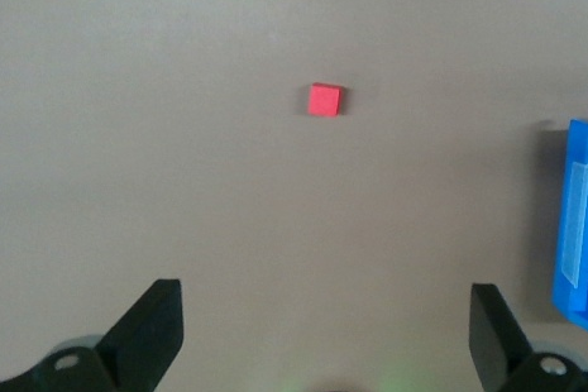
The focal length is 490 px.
How much is the width of the red cube? Answer in meters. Number only.
Answer: 0.039
depth of the red cube
Answer in meters. Number only.
Answer: 0.605
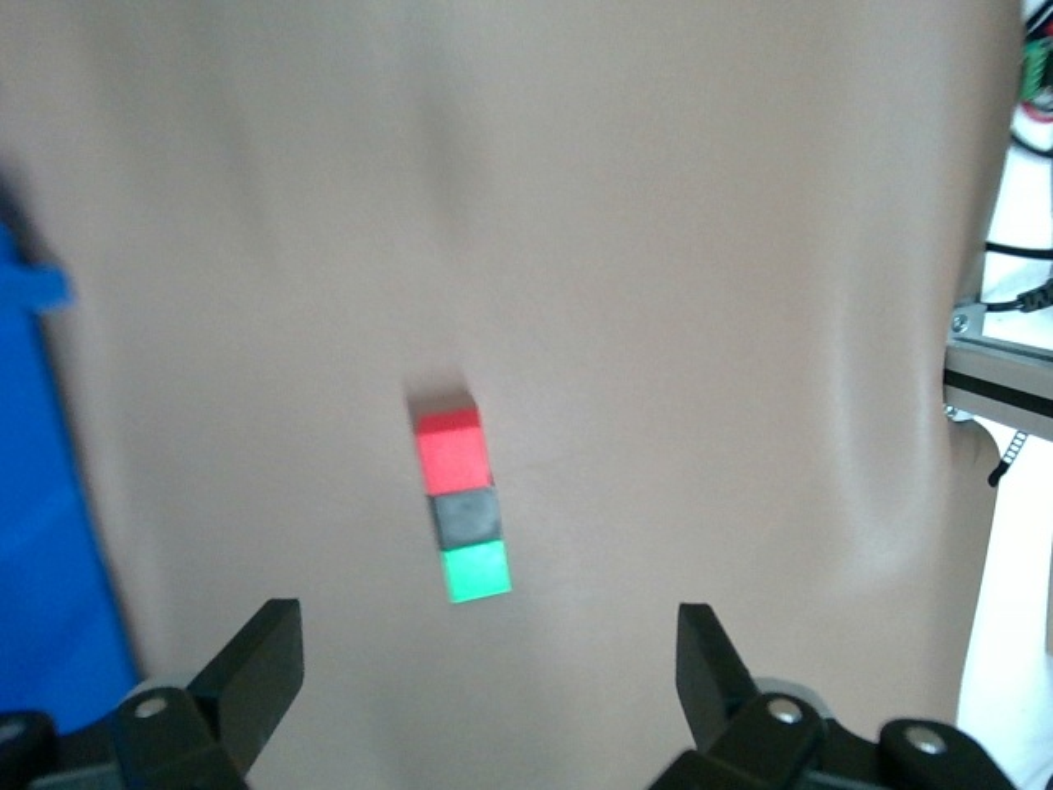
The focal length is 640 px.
How much is the width of the green cube? Answer in meters. Number only.
Answer: 0.038
depth of the blue bin
Answer in meters. Number only.
Answer: 0.313
